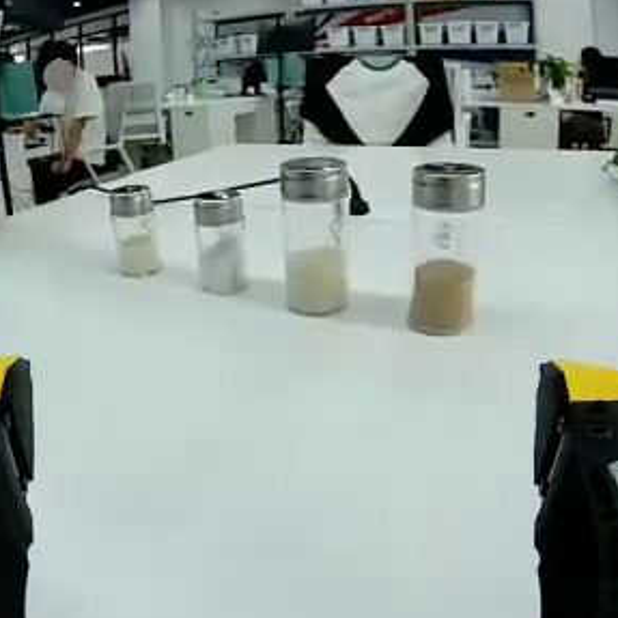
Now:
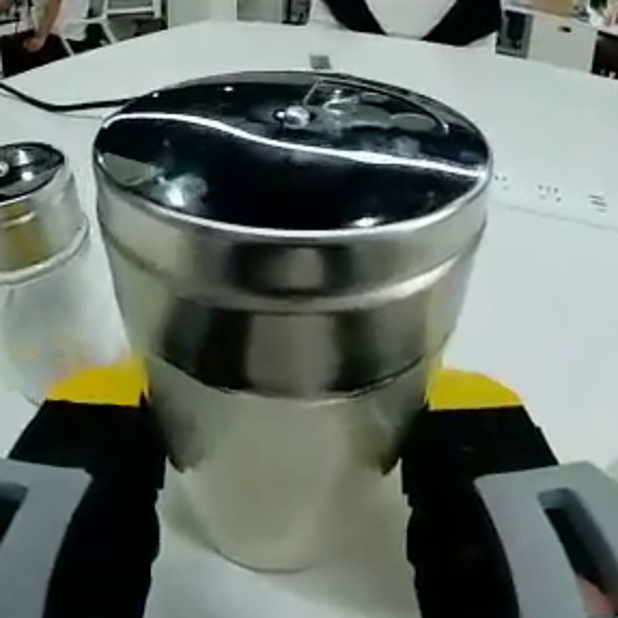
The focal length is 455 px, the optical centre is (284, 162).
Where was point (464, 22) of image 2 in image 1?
[423, 127]
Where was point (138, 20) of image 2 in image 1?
[144, 146]
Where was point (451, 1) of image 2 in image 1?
[412, 111]
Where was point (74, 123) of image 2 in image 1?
[170, 209]
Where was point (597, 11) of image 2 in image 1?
[559, 92]
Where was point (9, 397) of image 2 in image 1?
[201, 294]
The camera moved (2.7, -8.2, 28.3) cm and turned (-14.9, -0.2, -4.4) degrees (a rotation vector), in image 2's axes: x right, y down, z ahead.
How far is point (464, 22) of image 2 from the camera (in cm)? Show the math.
Match in image 1: (423, 127)
Lens distortion: too large to triangulate
Depth ≈ 96.6 cm
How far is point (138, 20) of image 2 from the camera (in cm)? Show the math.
Match in image 1: (144, 146)
Lens distortion: too large to triangulate
Depth ≈ 338.7 cm
